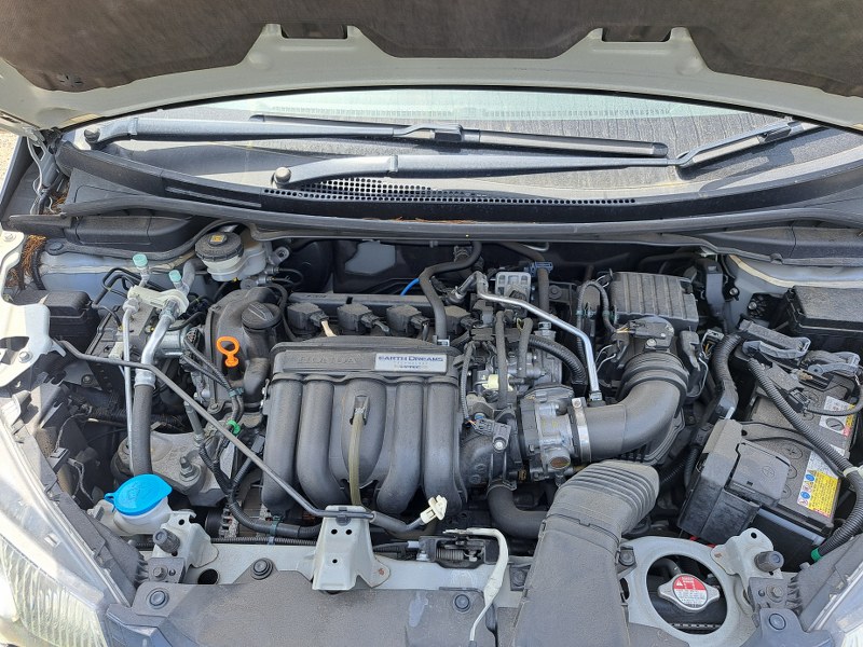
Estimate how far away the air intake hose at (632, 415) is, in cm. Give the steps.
Edge pixels: (680, 362), (590, 459)
Real size ≈ 19.2 cm
Apparent size = √((680 − 590)² + (459 − 362)²) = 132 px
Focal length ≈ 600 px
Depth = focal length × real size ÷ apparent size = 600 × 19.2 ÷ 132 = 87.3 cm
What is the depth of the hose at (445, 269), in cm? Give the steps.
Edge pixels: (476, 241), (436, 341)
Real size ≈ 17.4 cm
Apparent size = √((476 − 436)² + (341 − 241)²) = 108 px
Depth = focal length × real size ÷ apparent size = 600 × 17.4 ÷ 108 = 96.7 cm
